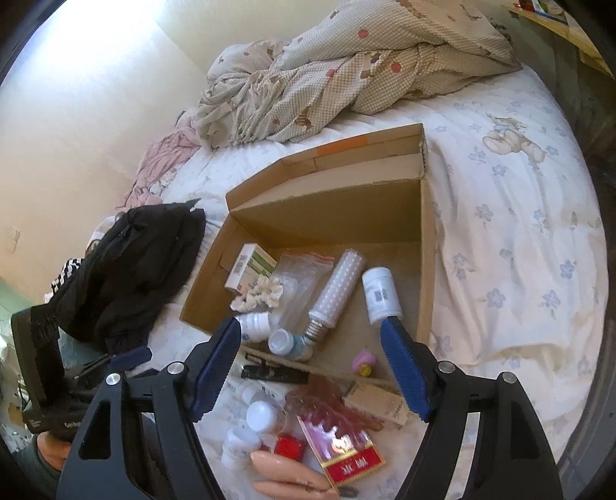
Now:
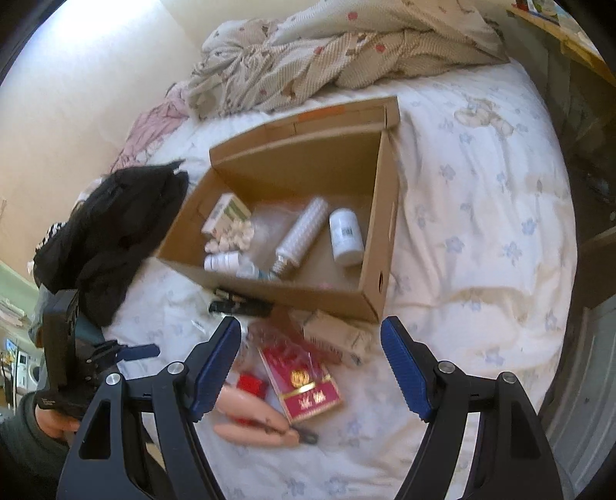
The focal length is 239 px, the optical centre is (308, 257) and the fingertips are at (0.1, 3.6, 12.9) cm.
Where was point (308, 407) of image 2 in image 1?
[350, 472]
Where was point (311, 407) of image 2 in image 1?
[353, 472]
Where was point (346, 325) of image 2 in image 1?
[387, 392]
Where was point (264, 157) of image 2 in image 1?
[287, 205]
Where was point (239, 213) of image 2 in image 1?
[264, 264]
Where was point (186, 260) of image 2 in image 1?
[210, 322]
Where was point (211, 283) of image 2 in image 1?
[242, 347]
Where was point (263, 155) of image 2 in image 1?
[286, 203]
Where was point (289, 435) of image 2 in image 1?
[330, 493]
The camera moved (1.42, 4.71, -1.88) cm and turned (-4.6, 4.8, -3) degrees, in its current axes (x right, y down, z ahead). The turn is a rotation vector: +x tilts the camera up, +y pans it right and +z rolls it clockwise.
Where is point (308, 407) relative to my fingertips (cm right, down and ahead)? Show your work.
Same point in image 1: (350, 472)
Lens distortion: too large to triangulate
Depth: about 18.5 cm
Right of the camera: about 0.0 cm
Down from the camera: about 13.6 cm
From the fingertips = (right, down, depth) - fingertips = (0.0, 13.6, 18.5) - (0.1, 3.6, 12.9) = (-0.1, 10.0, 5.6) cm
Between the fingers? no
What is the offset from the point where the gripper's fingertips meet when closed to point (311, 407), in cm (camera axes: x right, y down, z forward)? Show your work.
Same point in image 1: (353, 472)
Lens distortion: too large to triangulate
Depth: about 18.4 cm
Right of the camera: about 0.3 cm
Down from the camera: about 13.6 cm
From the fingertips = (right, down, depth) - fingertips = (0.3, 13.6, 18.4) - (0.1, 3.6, 12.9) = (0.2, 10.0, 5.5) cm
Between the fingers? no
